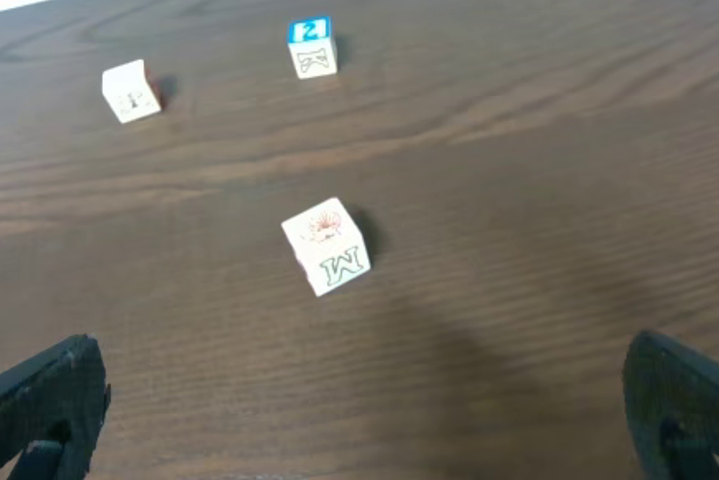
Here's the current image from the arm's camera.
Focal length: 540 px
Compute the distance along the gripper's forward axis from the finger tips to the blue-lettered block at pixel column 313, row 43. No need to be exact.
Estimated 304 millimetres.
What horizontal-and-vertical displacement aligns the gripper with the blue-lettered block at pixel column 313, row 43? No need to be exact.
Move 33 millimetres to the left and 3 millimetres up.
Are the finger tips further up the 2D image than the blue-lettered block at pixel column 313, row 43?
No.
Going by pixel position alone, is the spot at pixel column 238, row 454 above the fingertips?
No.
